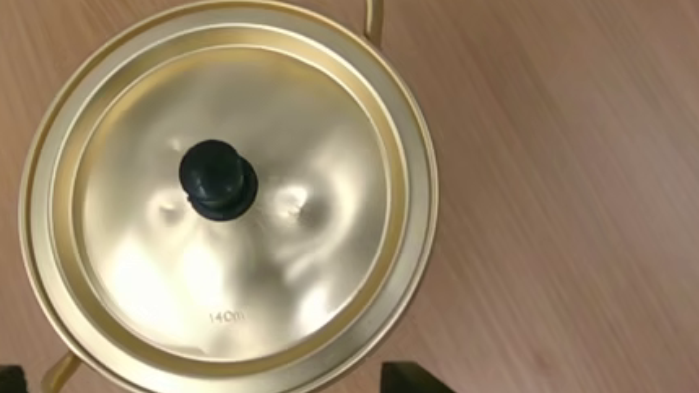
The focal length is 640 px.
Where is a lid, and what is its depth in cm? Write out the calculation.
Position in the image: (226, 211)
Edges: (124, 383), (335, 23)
Span in the image = √((335 - 124)² + (383 - 23)²) = 417 px
Physical span ≈ 16.9 cm
Distance = focal length × physical span / span in the image = 640 × 16.9 / 417 = 25.9 cm
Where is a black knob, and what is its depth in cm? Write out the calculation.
Position in the image: (217, 177)
Edges: (192, 205), (240, 158)
Span in the image = √((240 - 192)² + (205 - 158)²) = 67 px
Physical span ≈ 2.4 cm
Distance = focal length × physical span / span in the image = 640 × 2.4 / 67 = 22.9 cm
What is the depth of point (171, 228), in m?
0.26
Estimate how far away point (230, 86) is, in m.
0.27
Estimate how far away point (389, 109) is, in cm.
25.3
